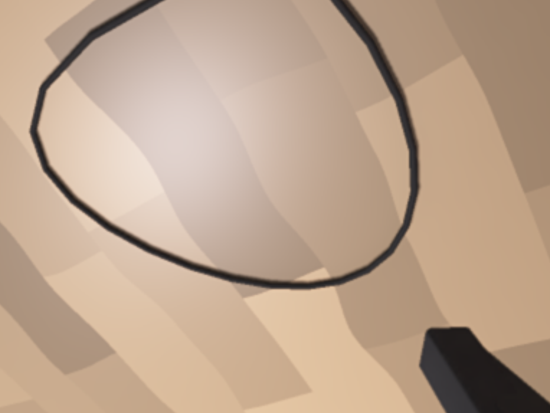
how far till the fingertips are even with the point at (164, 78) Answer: 6.9 inches
